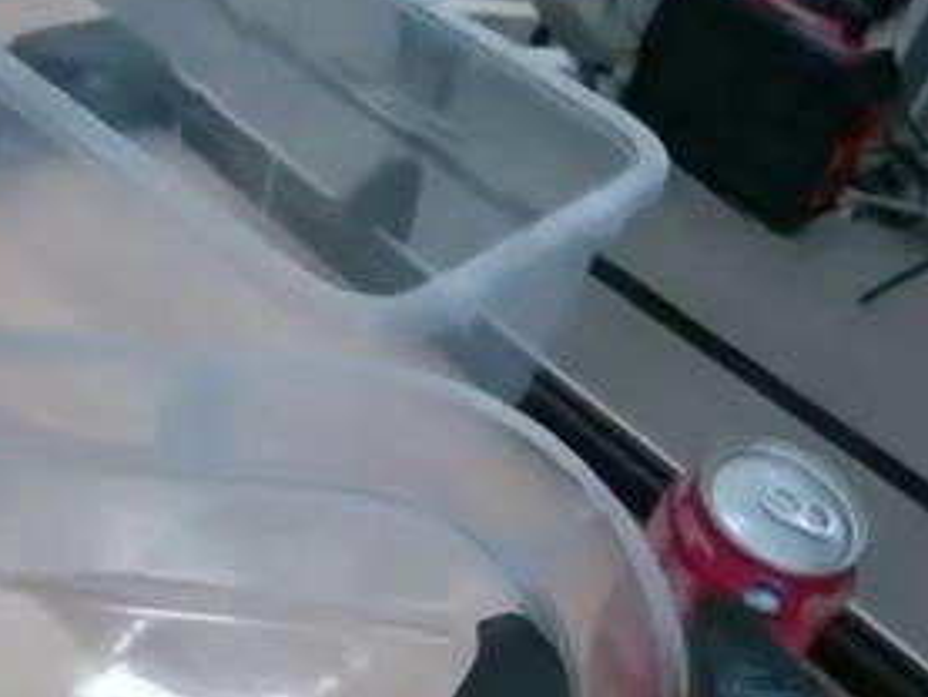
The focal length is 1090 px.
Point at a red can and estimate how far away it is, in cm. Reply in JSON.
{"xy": [758, 524], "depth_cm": 32.5}
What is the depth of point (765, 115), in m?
2.32
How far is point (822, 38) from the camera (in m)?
2.21
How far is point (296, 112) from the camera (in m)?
0.53
